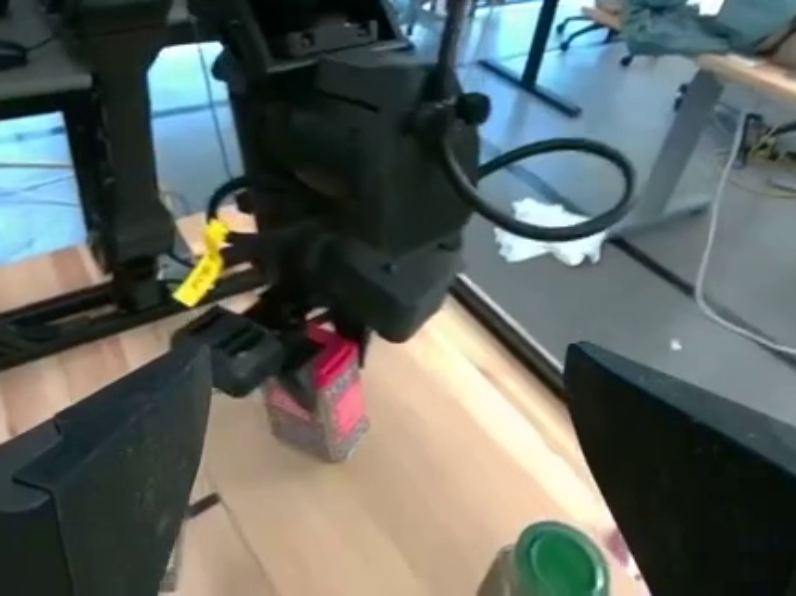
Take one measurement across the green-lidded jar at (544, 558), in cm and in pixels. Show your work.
Physical size ≈ 5.0 cm
Edge pixels: (496, 558), (603, 558)
Size in the image = 603 − 496 = 107 px
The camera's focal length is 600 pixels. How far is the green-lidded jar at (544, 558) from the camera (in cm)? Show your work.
Distance from the camera = focal length × physical size / size in the image = 600 × 5.0 / 107 = 28.0 cm
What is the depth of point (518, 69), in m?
3.675
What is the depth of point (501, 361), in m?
0.719
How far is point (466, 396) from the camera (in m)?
0.672
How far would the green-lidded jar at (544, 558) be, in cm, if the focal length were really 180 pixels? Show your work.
Distance from the camera = focal length × physical size / size in the image = 180 × 5.0 / 107 = 8.4 cm
